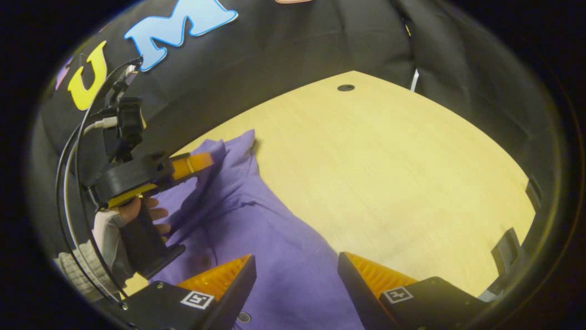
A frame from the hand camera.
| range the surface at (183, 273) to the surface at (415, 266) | 36 cm |
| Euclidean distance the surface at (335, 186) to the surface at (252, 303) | 23 cm |
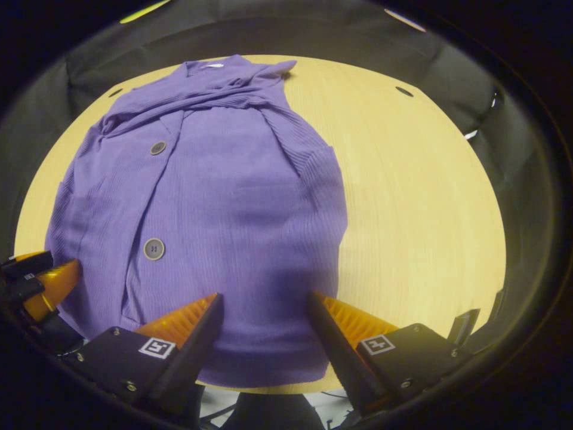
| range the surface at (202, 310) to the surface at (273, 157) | 16 cm |
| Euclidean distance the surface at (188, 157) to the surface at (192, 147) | 2 cm |
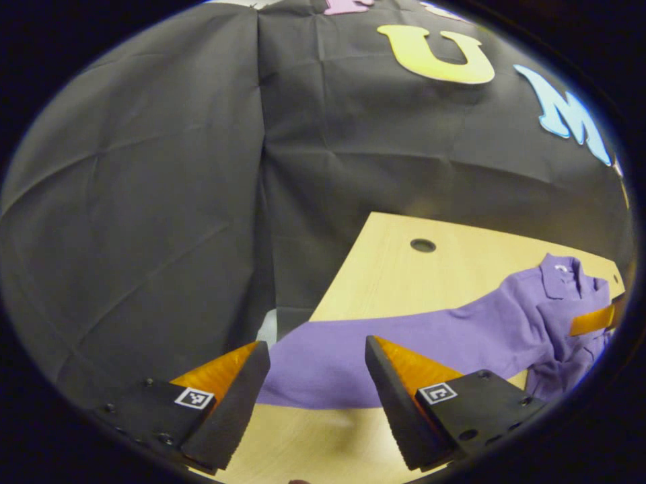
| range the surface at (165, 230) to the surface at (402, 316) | 61 cm |
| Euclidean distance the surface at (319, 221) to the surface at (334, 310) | 57 cm |
